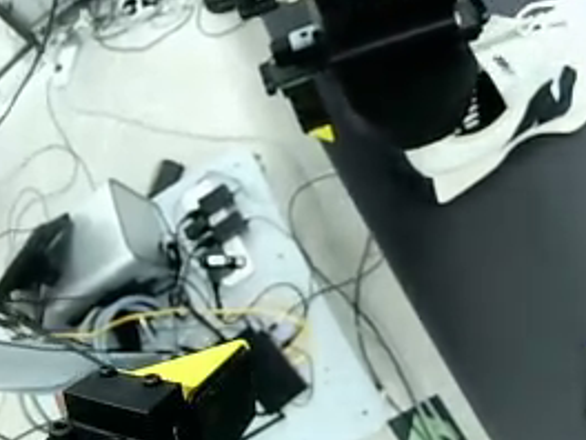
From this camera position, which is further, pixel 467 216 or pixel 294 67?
pixel 467 216

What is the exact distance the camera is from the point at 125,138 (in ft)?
5.03

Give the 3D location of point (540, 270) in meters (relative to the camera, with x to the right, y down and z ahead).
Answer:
(0.222, 0.049, 0.384)

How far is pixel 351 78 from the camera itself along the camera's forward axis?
22.2 cm

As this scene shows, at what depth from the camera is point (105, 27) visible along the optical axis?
1714 mm

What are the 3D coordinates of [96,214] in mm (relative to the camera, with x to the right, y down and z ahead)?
(-485, -6, 1080)

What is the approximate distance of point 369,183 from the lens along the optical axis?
0.45m

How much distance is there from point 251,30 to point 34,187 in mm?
1012

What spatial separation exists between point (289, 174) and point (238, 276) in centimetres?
33.7

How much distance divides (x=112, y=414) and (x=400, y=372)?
1.12 m

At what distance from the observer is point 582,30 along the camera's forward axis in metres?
0.35

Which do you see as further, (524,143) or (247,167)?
(247,167)

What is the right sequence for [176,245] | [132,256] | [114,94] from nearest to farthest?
[132,256] → [176,245] → [114,94]

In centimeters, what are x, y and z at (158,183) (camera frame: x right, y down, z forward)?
(-42.0, -10.5, 141.5)

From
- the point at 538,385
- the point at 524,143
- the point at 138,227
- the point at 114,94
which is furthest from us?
the point at 114,94

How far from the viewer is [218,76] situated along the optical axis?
1484 millimetres

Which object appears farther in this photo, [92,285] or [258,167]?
[258,167]

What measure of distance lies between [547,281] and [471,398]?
0.424 feet

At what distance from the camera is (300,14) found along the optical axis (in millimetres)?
527

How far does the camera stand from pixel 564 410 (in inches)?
13.72

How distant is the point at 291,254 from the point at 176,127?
62.9 cm

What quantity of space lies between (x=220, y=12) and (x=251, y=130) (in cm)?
50.9

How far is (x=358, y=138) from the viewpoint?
46.5 cm
